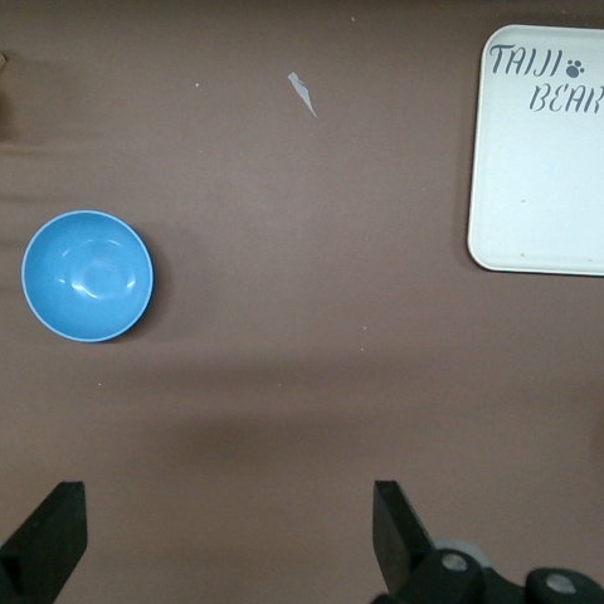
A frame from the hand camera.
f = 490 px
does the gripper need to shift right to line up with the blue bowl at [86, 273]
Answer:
No.
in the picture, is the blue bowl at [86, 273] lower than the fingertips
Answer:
No.
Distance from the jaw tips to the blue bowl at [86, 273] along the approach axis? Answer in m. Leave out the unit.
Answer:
0.376
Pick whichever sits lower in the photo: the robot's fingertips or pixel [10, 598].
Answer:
Pixel [10, 598].
